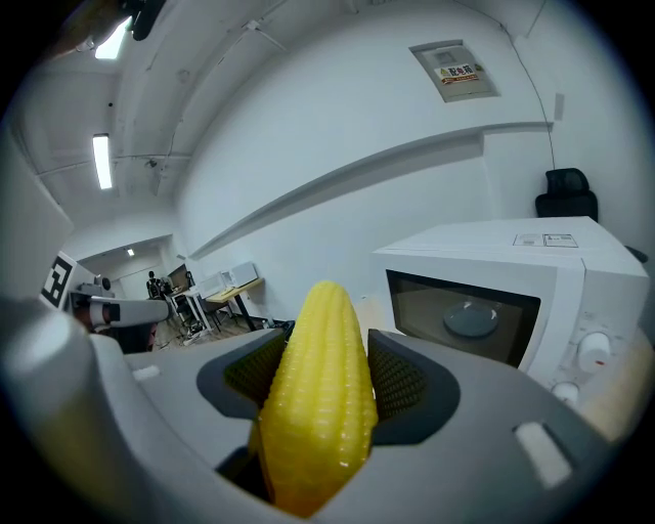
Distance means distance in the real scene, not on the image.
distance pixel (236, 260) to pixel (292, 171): 156.6 centimeters.
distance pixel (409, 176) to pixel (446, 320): 101.9 centimeters.
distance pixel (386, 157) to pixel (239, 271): 184.4 centimeters.
